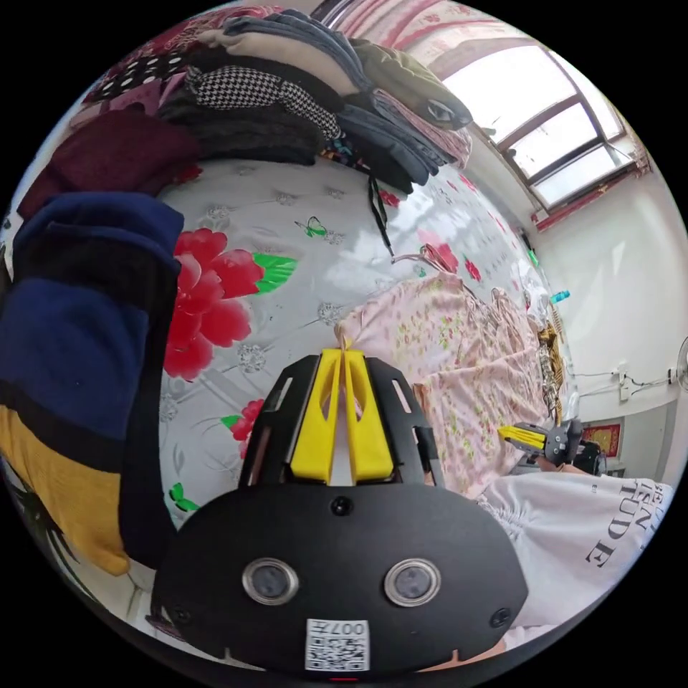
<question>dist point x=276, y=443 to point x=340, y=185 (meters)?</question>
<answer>0.475 meters</answer>
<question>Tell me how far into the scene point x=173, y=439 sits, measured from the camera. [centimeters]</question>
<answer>14.9 centimeters</answer>
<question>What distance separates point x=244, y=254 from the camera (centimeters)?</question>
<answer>22.8 centimeters</answer>
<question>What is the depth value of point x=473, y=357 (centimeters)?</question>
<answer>36.4 centimeters</answer>
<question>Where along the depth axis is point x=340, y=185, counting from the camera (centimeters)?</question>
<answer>34.8 centimeters</answer>
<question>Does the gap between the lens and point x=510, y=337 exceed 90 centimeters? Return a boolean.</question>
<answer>False</answer>
